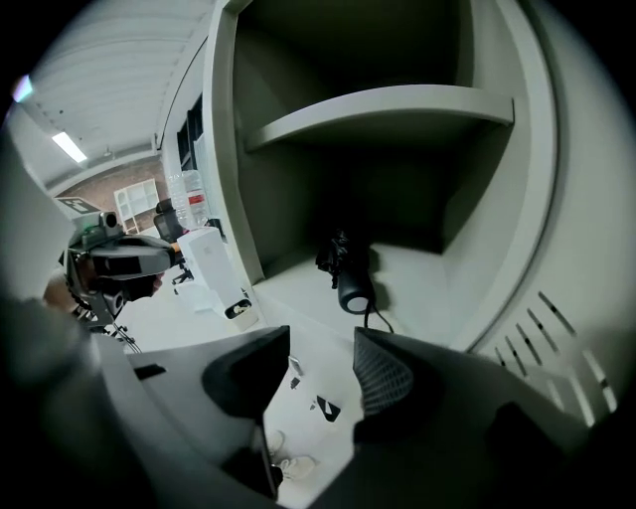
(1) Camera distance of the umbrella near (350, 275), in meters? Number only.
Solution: 0.162
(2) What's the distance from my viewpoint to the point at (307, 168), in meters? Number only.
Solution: 0.287
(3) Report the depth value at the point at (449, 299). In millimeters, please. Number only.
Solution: 155
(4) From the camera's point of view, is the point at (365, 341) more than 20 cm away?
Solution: No.
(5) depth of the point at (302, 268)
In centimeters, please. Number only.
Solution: 24.9
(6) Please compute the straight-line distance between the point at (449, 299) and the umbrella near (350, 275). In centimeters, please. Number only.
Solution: 14.2
